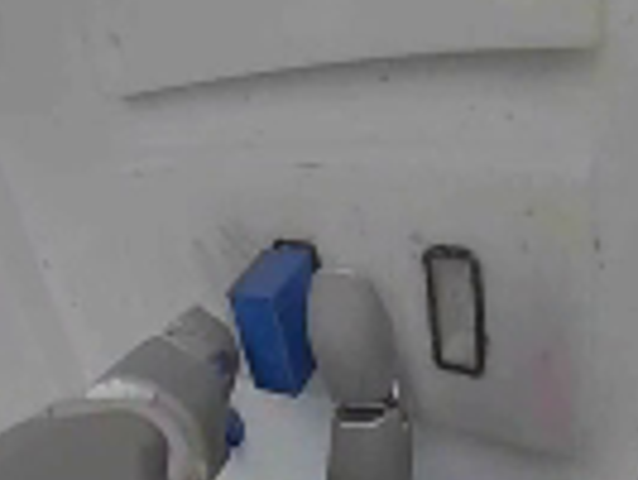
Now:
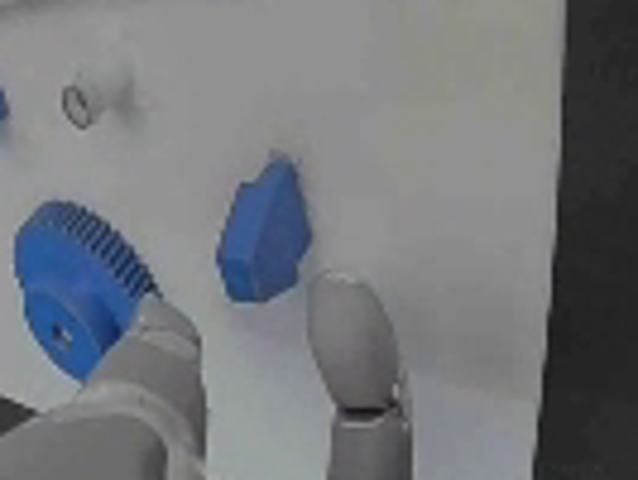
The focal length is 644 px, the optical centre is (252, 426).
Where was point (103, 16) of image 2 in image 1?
hidden
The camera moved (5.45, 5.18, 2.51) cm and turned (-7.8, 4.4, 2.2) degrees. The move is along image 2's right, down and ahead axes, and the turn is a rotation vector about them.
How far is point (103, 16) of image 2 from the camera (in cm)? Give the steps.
In image 1: hidden, so can't triangulate
Depth by eye ≈ 13.7 cm
